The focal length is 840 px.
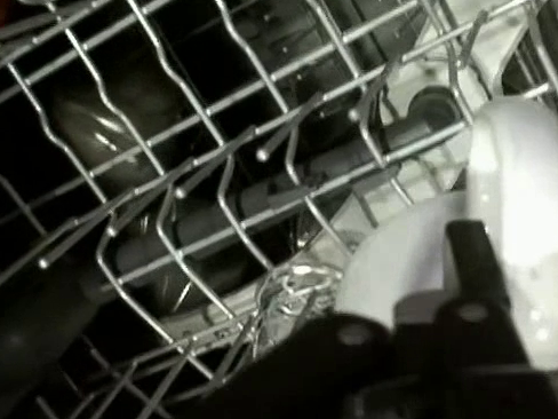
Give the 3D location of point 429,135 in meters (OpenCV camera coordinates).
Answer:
(0.068, -0.033, 0.373)

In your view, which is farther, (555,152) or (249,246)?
(249,246)

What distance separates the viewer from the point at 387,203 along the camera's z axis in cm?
44.9

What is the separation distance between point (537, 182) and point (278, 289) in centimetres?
33.2

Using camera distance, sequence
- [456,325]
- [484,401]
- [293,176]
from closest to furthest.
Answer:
1. [484,401]
2. [456,325]
3. [293,176]

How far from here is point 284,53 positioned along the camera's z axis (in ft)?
2.694

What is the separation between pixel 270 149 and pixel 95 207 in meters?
0.120

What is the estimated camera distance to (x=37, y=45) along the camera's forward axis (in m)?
0.440

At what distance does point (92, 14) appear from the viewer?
17.19 inches

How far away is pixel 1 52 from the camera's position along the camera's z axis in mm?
446

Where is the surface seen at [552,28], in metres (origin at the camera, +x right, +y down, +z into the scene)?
(0.252, -0.167, 0.746)

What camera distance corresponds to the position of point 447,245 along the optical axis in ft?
0.519

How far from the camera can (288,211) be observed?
0.416 m

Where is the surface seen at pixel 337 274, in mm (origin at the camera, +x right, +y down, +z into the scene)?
(34, 36, 469)

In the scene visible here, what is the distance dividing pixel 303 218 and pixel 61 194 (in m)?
0.136

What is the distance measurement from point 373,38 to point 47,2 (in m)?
0.161

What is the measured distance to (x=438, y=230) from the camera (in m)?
0.189

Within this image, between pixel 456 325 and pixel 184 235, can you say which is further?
pixel 184 235

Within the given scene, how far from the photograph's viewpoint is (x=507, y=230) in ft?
0.501

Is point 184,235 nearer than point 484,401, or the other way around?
point 484,401

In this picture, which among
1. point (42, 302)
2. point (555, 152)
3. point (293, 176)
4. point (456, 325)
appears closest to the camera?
point (456, 325)

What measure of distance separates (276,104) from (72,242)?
5.11 inches
